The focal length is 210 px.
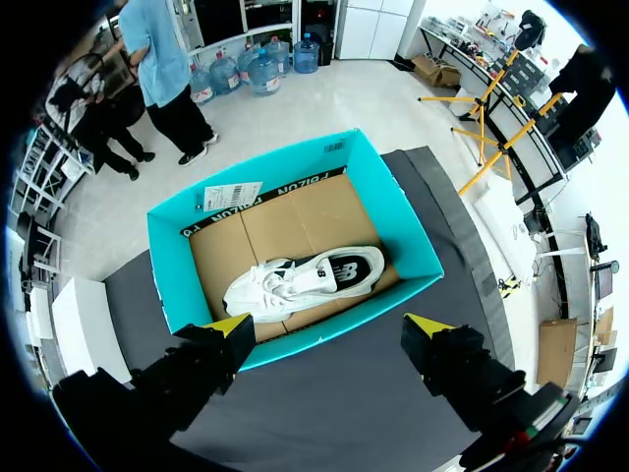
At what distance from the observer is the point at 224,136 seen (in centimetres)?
137.8

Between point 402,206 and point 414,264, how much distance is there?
0.103m

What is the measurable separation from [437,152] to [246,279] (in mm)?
1822

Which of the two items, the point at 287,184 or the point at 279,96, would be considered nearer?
the point at 287,184

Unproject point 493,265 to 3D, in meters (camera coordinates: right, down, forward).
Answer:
(1.351, 0.197, 1.295)

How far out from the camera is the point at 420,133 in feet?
5.117

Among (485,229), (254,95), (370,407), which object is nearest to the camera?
(370,407)

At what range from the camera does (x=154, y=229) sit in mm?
257

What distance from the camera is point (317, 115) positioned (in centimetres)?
150.2

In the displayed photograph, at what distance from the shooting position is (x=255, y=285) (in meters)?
0.320

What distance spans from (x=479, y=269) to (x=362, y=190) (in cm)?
38.1

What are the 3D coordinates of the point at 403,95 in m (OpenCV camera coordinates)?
(0.795, -1.569, 1.707)

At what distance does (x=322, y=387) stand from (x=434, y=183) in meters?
0.568

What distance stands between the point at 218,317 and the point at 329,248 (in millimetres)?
272

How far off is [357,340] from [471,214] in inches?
60.79

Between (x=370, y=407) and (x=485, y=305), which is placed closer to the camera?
(x=370, y=407)

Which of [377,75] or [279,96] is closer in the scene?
[279,96]

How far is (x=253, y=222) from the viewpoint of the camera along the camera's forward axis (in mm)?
415

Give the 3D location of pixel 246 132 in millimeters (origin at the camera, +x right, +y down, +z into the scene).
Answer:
(-670, -884, 1400)

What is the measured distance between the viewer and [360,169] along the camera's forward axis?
0.386m

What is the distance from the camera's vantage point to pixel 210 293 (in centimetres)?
36.8

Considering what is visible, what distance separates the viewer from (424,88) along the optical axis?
1.814m

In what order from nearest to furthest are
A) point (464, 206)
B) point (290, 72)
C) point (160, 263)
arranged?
point (160, 263) < point (464, 206) < point (290, 72)
